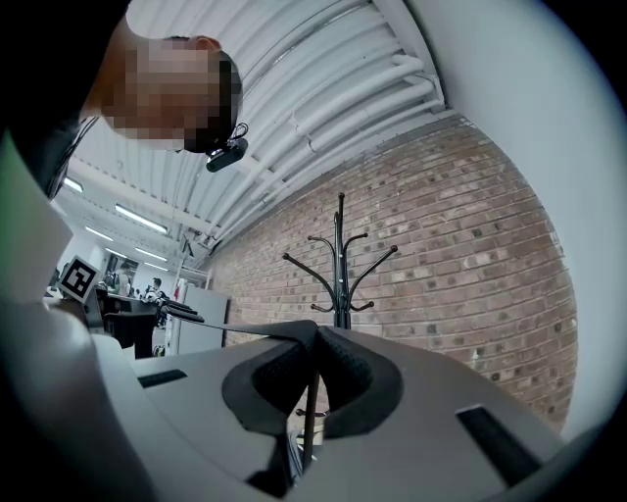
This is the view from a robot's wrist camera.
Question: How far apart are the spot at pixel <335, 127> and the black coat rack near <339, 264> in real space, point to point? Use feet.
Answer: 3.3

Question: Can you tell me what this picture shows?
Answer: A fisheye view past a gripper with dark pads shows a black coat rack by a brick wall, a person with a blurred face leaning in at the upper left, and an office-like room in the background.

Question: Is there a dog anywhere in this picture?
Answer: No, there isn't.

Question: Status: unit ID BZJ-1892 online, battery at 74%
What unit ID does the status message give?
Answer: The unit ID is BZJ-1892.

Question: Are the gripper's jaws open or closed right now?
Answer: Closed, or very nearly so.

